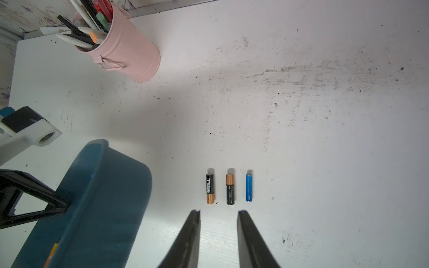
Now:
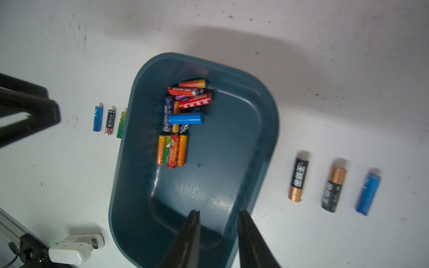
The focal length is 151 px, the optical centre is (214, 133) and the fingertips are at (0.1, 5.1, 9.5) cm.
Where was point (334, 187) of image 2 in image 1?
[228, 187]
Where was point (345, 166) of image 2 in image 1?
[234, 172]
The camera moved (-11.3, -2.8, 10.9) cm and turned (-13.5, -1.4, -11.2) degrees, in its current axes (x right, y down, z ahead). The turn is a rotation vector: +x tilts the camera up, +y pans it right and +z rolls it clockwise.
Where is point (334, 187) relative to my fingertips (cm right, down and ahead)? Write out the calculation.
Match in image 1: (228, 187)
Lens distortion: small
Without the rotation = (228, 187) rotated by (13.5, 1.4, 11.2) degrees = (224, 152)
Disparity in x = 224 - 334 = -110 px
Pixels from centre = 224 - 214 = 10 px
Depth = (focal length * move right - pixels from centre * move ahead) / disparity = (151 * (-11.3) - 10 * 10.9) / (-110) = (-1706.3 - 109) / (-110) = -1815.3 / (-110) = 16.5 cm
Right of the camera ≈ 13.1 cm
Down from the camera ≈ 5.5 cm
Offset = (right, down, depth) - fingertips = (13.1, 5.5, 16.5) - (0.1, 5.1, 9.5) = (13.0, 0.4, 7.0) cm
Between the fingers? no
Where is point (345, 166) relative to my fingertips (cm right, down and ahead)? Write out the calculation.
Match in image 1: (234, 172)
Lens distortion: small
Without the rotation = (234, 172) rotated by (13.5, 1.4, 11.2) degrees = (233, 139)
Disparity in x = 233 - 345 = -112 px
Pixels from centre = 233 - 214 = 19 px
Depth = (focal length * move right - pixels from centre * move ahead) / disparity = (151 * (-11.3) - 19 * 10.9) / (-112) = (-1706.3 - 207.1) / (-112) = -1913.4 / (-112) = 17.1 cm
Right of the camera ≈ 14.9 cm
Down from the camera ≈ 3.5 cm
Offset = (right, down, depth) - fingertips = (14.9, 3.5, 17.1) - (0.1, 5.1, 9.5) = (14.8, -1.6, 7.6) cm
Between the fingers? no
